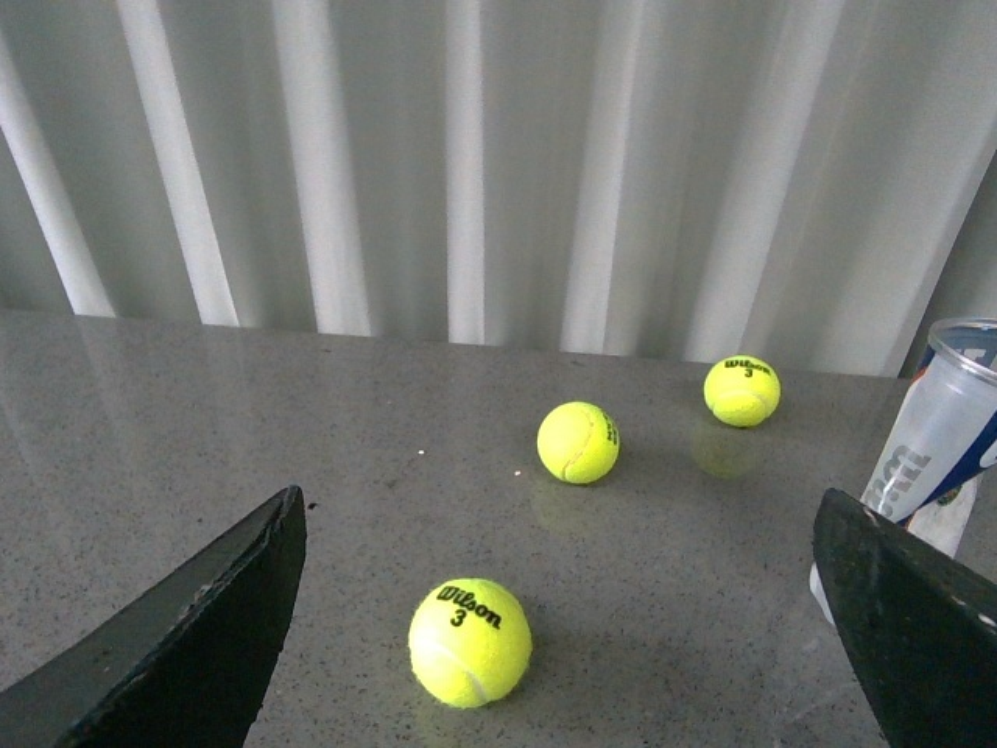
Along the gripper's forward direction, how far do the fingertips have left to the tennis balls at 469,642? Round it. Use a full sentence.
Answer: Projected onto the approach axis, the distance from the fingertips to the tennis balls at 469,642 comes to 5 inches.
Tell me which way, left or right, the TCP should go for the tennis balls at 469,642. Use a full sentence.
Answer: Horizontally, the tennis balls at 469,642 is offset from the gripper to the left.
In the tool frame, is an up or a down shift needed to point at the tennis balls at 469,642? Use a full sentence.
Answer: For pointing at the tennis balls at 469,642, the required vertical shift in gripper coordinates is down.
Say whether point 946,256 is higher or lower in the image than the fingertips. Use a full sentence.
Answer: In the image, point 946,256 appears higher than the fingertips.
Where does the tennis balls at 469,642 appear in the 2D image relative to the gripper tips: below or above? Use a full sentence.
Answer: The tennis balls at 469,642 appears below the gripper tips in the 2D image.
